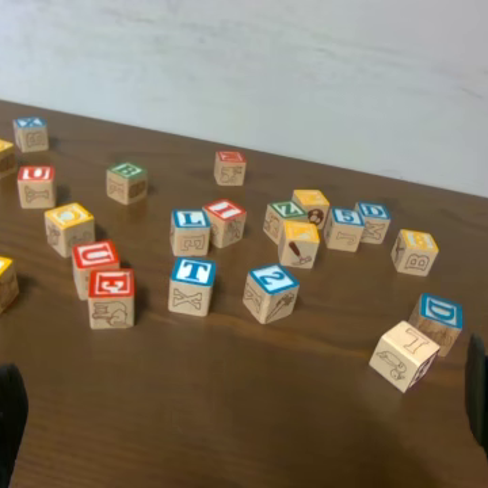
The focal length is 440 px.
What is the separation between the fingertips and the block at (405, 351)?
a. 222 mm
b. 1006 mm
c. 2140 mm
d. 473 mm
a

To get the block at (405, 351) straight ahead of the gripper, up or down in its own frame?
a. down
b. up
a

